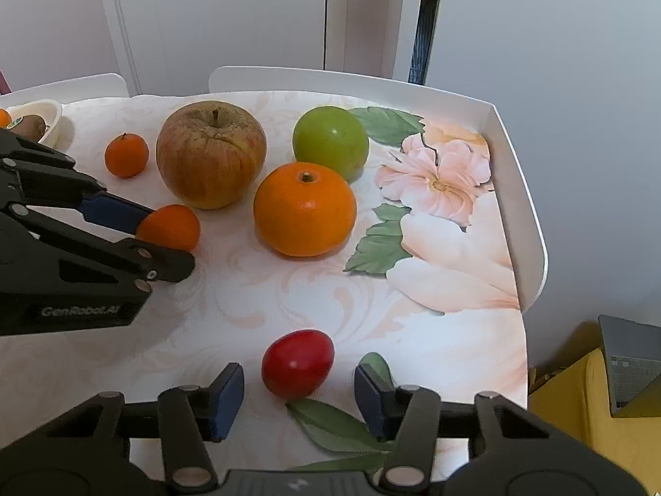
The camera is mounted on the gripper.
Q: Looking at a transparency of this image from the side where it reads correctly, is the white bowl at x=52, y=113 to the left or right?
A: Left
Q: If the white bowl at x=52, y=113 swapped spots with whatever lies at the centre of the frame, would the centre item head left or right?
A: Left
